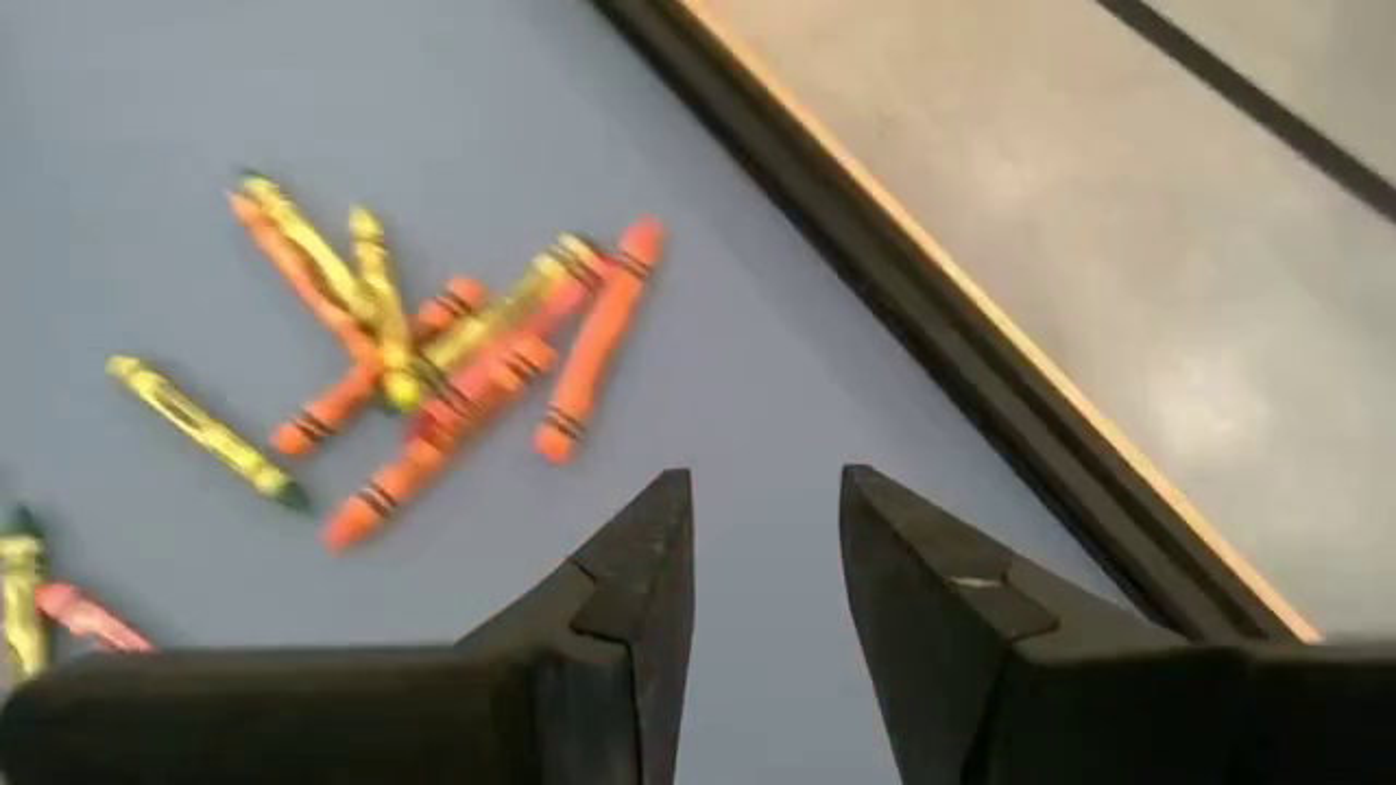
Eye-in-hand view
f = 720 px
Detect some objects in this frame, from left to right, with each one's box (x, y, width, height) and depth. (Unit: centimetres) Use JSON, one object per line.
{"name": "red crayon", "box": [35, 582, 120, 70], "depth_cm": 21.3}
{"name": "yellow crayon", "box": [107, 355, 203, 155], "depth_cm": 23.7}
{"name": "orange crayon", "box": [229, 192, 148, 170], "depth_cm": 25.6}
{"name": "yellow crayon", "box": [242, 172, 133, 153], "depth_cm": 24.9}
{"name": "orange crayon", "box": [273, 277, 216, 179], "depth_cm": 23.2}
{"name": "orange crayon", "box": [323, 358, 214, 194], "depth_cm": 22.1}
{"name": "yellow crayon", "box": [349, 207, 72, 205], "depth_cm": 22.4}
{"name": "yellow crayon", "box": [423, 253, 146, 122], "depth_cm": 24.0}
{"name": "orange crayon", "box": [534, 218, 131, 244], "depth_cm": 24.0}

